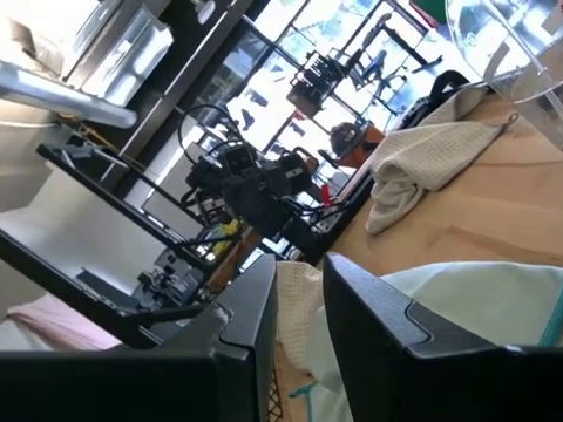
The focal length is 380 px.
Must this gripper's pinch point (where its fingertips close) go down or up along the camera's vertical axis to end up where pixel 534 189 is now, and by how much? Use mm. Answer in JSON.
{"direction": "up", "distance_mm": 39}

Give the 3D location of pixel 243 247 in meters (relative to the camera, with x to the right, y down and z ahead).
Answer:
(-0.191, 0.184, 1.911)

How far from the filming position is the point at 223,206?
1.993 ft

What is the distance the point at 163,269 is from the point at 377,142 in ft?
6.248

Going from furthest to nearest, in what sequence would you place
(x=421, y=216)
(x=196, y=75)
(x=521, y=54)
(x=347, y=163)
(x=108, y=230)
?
(x=196, y=75) > (x=108, y=230) > (x=347, y=163) > (x=421, y=216) > (x=521, y=54)

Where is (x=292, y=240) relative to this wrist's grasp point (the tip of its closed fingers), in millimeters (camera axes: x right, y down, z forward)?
(13, 40, 644)

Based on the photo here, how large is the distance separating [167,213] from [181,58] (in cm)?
195.9

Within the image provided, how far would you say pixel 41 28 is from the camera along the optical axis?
2993 mm

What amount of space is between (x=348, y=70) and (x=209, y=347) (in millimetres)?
4487

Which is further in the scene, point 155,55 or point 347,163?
point 155,55

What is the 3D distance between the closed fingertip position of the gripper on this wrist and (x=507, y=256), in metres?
0.311

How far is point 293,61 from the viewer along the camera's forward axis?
428.4cm

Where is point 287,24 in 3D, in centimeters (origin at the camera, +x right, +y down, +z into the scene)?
(7.1, -209.2, 425.1)

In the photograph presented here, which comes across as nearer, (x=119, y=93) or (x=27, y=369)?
(x=27, y=369)

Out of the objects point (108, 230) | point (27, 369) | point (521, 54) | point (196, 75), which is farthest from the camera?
point (196, 75)

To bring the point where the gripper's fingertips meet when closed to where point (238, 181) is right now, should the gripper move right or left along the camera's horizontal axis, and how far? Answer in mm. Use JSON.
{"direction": "left", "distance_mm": 74}

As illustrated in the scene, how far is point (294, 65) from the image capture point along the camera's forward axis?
14.057ft

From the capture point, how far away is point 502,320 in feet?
0.920

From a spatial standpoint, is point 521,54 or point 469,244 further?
point 469,244

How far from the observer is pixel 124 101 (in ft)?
14.050

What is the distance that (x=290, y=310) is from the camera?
57.6 centimetres

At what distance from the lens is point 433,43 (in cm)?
415.4

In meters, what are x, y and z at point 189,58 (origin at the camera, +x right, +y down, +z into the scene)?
(-1.055, -1.752, 4.334)

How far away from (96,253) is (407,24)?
13.566 ft

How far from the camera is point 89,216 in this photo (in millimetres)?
3866

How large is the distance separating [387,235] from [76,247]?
4037 millimetres

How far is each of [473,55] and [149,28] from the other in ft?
14.611
